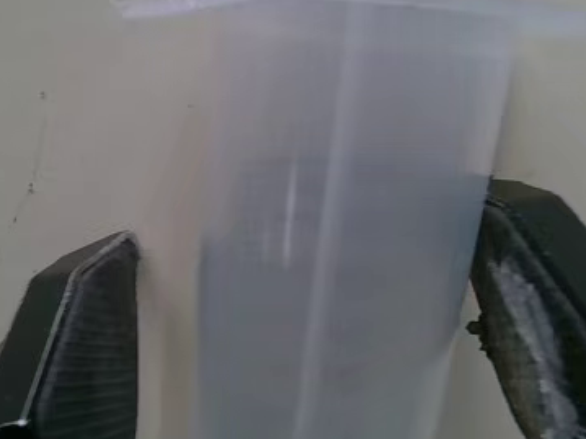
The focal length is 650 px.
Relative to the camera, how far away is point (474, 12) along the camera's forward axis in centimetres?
7.8

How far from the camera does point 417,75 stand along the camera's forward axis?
7.6 centimetres

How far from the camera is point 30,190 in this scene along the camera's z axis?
0.361 ft

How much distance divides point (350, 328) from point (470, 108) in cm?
3.1

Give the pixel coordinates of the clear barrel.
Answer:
(353, 128)

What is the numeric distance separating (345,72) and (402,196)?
0.017 metres

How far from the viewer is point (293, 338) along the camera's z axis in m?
0.082

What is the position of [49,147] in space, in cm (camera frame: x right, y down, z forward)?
(-4.2, -1.2, 10.8)

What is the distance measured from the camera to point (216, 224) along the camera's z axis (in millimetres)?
84

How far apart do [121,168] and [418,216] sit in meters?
0.053

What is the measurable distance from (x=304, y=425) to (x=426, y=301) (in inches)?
0.88

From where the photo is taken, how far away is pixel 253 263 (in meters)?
0.081

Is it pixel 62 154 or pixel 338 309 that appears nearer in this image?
pixel 338 309

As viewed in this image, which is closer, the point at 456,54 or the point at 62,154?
the point at 456,54

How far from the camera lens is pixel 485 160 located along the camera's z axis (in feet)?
0.275

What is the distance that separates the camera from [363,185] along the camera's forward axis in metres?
0.077

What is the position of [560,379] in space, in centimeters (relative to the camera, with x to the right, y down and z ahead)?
(2.7, 1.6, 6.9)

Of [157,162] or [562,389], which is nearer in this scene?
[562,389]
